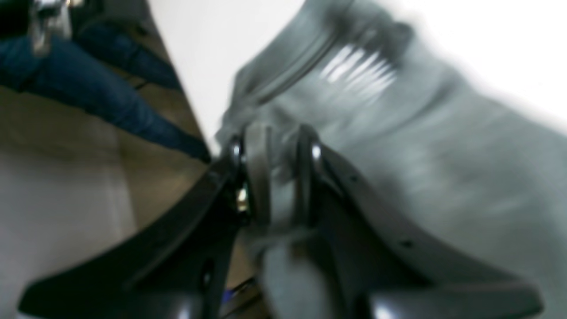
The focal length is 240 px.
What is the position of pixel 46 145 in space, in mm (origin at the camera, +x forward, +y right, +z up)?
(1159, -1152, 67)

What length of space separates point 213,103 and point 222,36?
0.227ft

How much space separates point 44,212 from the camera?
40.92 inches

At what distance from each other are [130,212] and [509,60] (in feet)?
5.141

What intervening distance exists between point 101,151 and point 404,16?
63.92 inches

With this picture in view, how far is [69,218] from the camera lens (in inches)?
43.38

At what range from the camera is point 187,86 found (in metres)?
0.247

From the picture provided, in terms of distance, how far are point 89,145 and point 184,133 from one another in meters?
0.747

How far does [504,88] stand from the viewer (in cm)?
13.8

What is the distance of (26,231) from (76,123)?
61.3 cm

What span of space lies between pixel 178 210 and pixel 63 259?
137.8 cm

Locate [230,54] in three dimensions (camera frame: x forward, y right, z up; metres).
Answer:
(0.230, -0.051, 0.100)

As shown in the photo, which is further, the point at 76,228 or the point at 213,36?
the point at 76,228

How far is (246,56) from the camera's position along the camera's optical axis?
0.726 feet

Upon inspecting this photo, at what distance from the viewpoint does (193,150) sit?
1.046 metres

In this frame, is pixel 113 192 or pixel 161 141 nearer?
pixel 161 141

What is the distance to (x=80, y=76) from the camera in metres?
0.637

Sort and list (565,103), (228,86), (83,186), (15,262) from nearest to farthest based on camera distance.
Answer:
(565,103), (228,86), (15,262), (83,186)

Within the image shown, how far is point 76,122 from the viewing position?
1.327 m

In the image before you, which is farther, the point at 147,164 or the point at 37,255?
the point at 147,164

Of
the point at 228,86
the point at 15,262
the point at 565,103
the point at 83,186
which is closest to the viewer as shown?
the point at 565,103

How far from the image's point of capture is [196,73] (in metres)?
0.245

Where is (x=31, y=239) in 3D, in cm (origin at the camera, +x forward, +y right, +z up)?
(96.6, -102.6, -32.3)
